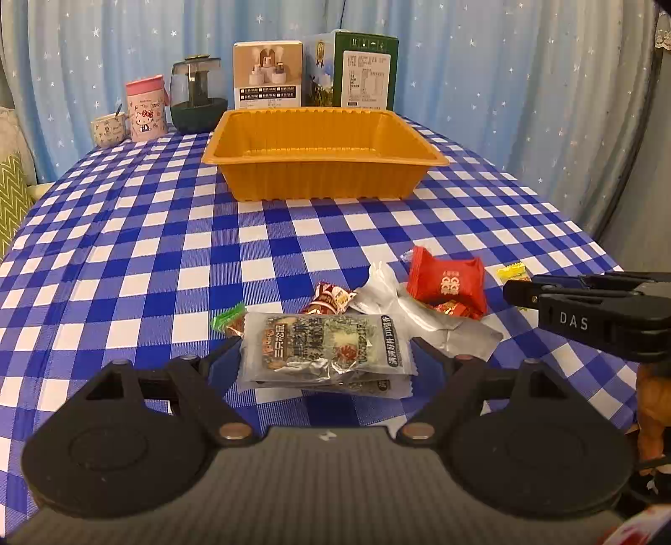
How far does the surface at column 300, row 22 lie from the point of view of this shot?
59.7 cm

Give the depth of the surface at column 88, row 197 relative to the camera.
35.0 cm

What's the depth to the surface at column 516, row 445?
4.8 cm

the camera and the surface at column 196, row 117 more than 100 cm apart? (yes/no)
No

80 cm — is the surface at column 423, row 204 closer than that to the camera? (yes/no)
Yes

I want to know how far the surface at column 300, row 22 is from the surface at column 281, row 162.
57.3 cm

